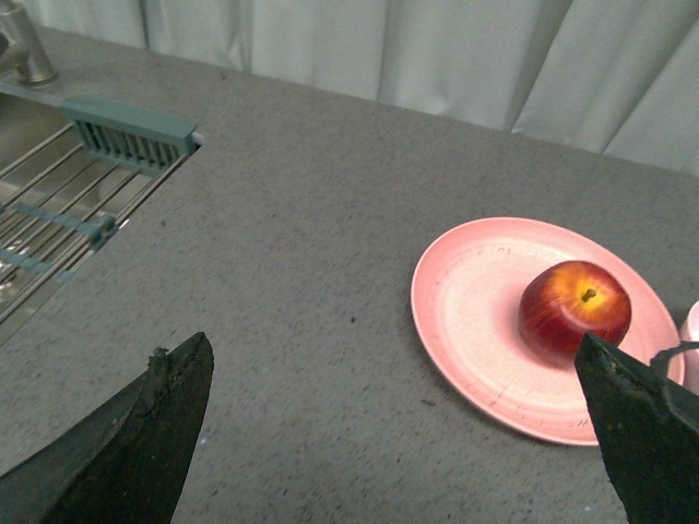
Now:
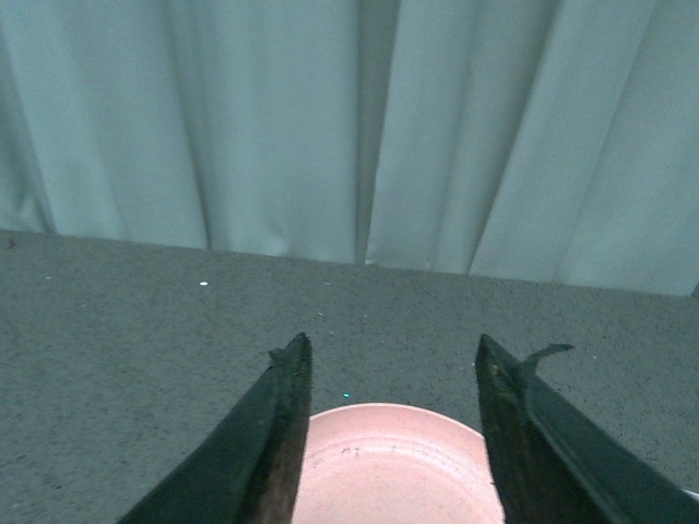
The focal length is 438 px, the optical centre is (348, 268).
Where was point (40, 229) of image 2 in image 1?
[241, 68]
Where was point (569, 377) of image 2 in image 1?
[680, 240]
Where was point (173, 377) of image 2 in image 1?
[366, 186]
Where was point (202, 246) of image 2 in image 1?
[373, 98]
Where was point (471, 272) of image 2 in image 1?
[606, 151]
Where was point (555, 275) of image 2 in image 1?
[686, 165]
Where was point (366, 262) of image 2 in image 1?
[513, 130]
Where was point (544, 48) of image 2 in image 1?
out of view
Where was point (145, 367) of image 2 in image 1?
[345, 176]
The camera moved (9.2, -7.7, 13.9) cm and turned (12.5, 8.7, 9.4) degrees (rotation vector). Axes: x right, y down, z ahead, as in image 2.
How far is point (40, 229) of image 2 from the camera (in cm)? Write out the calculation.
Match in image 1: (241, 68)
Lens distortion: small
Without the rotation = (241, 68) rotated by (-12.5, -8.7, -9.4) degrees = (154, 192)
Disparity in x = 154 - 40 = 114 px
Pixels from centre = 154 - 348 = -194 px
Depth = (focal length * move right - pixels from centre * move ahead) / disparity = (438 * 9.2 - (-194) * 13.9) / 114 = (4029.6 - (-2696.6)) / 114 = 6726.2 / 114 = 59.0 cm
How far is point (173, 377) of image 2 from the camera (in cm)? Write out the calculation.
Match in image 1: (366, 186)
Lens distortion: small
Without the rotation = (366, 186) rotated by (-12.5, -8.7, -9.4) degrees = (294, 286)
Disparity in x = 294 - 173 = 121 px
Pixels from centre = 294 - 348 = -54 px
Depth = (focal length * move right - pixels from centre * move ahead) / disparity = (438 * 9.2 - (-54) * 13.9) / 121 = (4029.6 - (-750.6)) / 121 = 4780.2 / 121 = 39.5 cm
